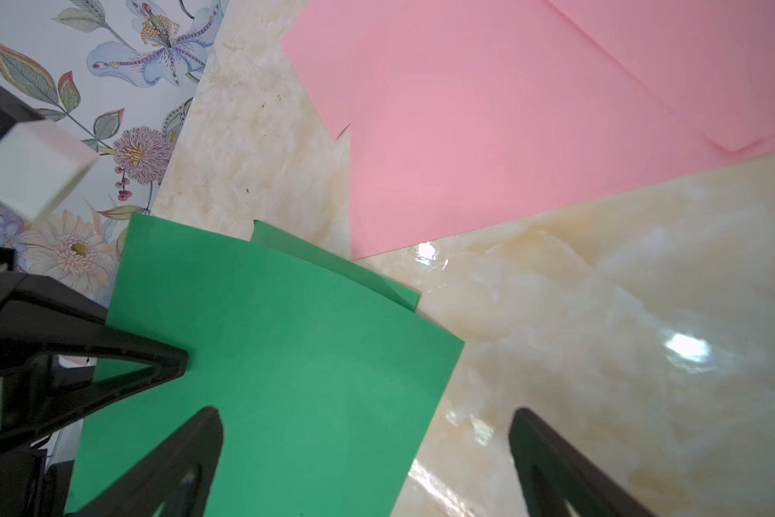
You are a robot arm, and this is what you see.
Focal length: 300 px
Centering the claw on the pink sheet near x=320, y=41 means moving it 4.8 centimeters left and 13.4 centimeters up.
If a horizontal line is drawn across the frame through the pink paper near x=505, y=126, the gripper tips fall below it.
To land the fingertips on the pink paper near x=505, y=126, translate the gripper 7.4 centimeters right, 7.5 centimeters up and 11.4 centimeters forward.
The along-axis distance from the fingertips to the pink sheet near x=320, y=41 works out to 29.3 centimeters.
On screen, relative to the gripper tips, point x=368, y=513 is lower.
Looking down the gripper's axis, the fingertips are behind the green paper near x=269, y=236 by 18.5 centimeters.
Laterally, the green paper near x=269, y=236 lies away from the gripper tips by 8.8 centimeters left.
